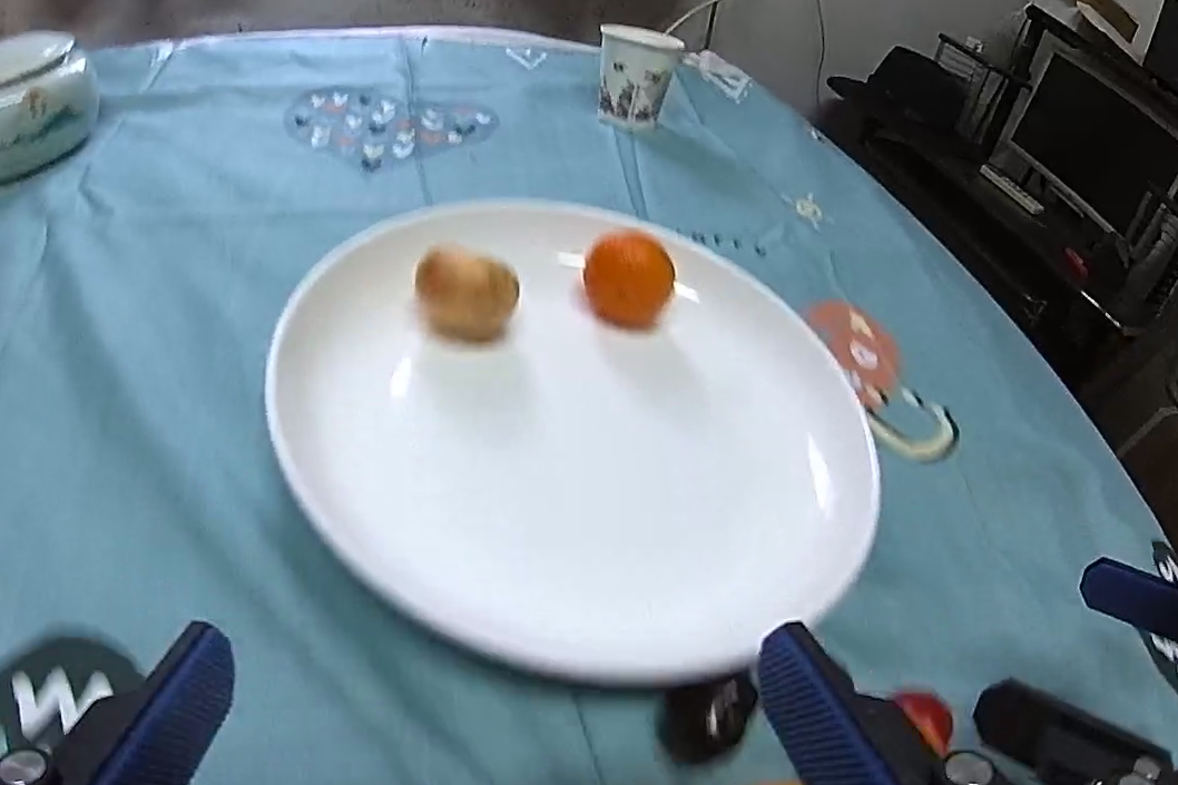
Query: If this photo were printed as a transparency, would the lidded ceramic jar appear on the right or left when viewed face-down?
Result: Right.
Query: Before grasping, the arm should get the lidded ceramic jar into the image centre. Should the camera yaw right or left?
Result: Left.
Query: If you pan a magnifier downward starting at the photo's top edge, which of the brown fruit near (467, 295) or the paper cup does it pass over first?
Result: The paper cup.
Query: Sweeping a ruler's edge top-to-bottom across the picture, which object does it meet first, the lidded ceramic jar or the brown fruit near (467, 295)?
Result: The lidded ceramic jar.
